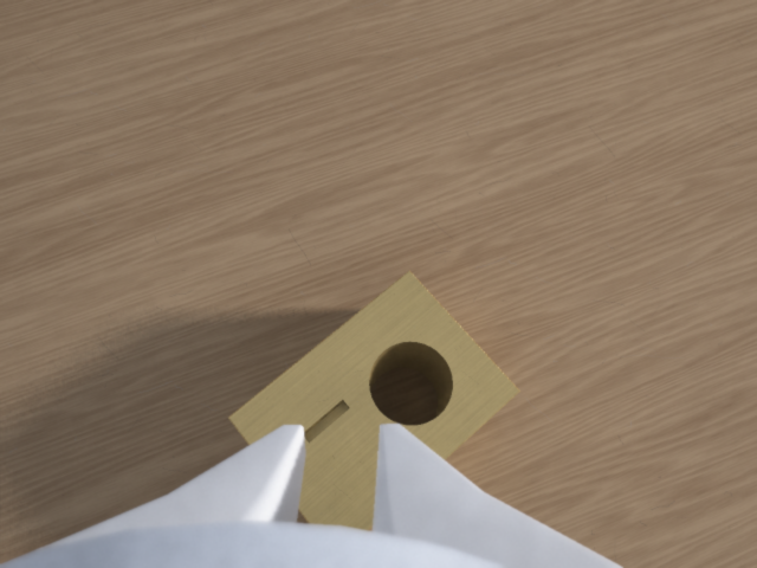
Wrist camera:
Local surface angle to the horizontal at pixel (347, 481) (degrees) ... 0
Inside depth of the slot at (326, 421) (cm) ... 0.7
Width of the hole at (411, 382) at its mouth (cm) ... 3.2
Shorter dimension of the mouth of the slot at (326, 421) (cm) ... 0.4
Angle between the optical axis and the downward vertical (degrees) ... 19
